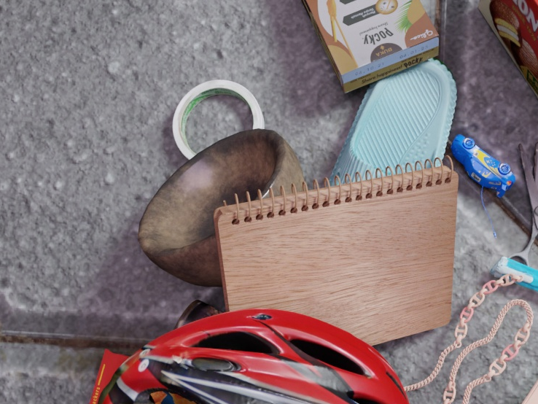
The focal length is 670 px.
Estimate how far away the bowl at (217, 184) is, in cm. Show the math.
Endpoints: (276, 132), (162, 269)
True span: about 16.5 cm
Apparent span = sqrt((276 - 162)^2 + (269 - 132)^2) = 178 px
Depth = focal length * true span / apparent span = 670 * 16.5 / 178 = 62.1 cm
